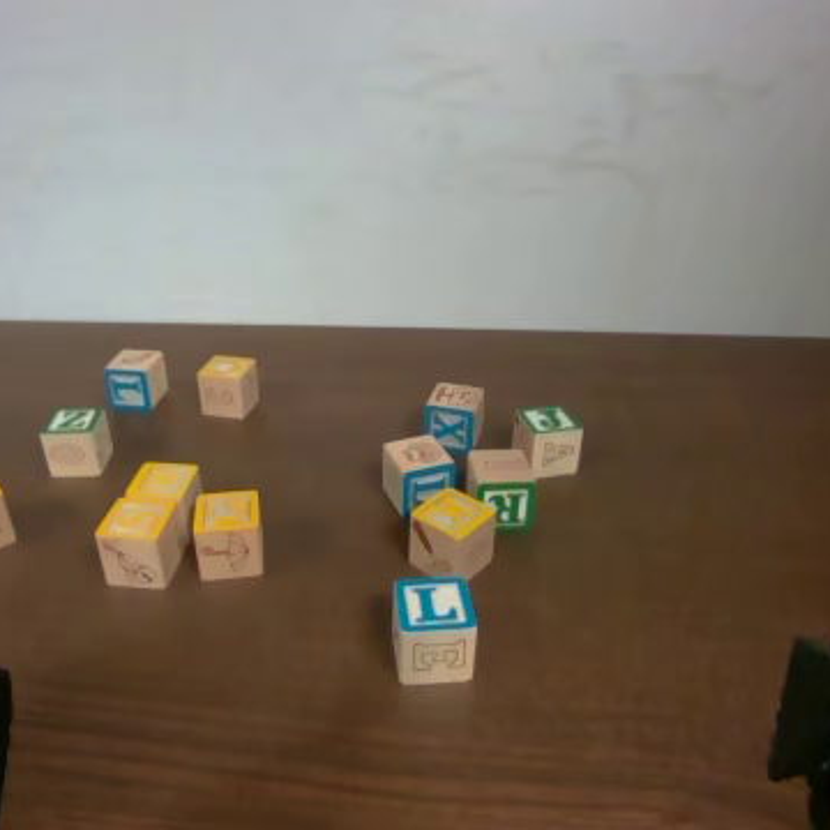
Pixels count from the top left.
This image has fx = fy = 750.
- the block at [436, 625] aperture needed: 33 millimetres
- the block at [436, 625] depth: 295 millimetres
